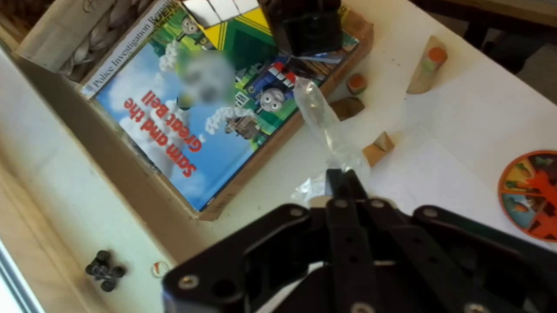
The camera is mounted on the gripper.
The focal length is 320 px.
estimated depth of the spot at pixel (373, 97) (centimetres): 39.3
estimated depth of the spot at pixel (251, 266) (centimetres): 9.7
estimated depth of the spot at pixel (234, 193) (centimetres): 39.0
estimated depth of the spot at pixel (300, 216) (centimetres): 11.8
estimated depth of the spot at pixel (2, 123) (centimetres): 40.8
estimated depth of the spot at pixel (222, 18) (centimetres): 28.0
